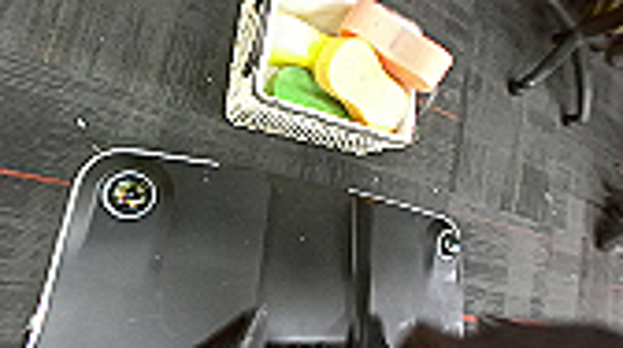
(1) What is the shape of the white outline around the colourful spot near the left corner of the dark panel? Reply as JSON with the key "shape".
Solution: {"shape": "circle"}
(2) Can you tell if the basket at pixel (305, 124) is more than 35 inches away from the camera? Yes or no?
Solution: no
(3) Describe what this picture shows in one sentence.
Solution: A light-coloured basket holding yellow, green and pinkish-orange items sits on a dark grey patterned floor, with a dark panel in the foreground.
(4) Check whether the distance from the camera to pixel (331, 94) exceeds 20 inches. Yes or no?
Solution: yes
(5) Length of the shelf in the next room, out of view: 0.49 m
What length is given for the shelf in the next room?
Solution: 0.49 m
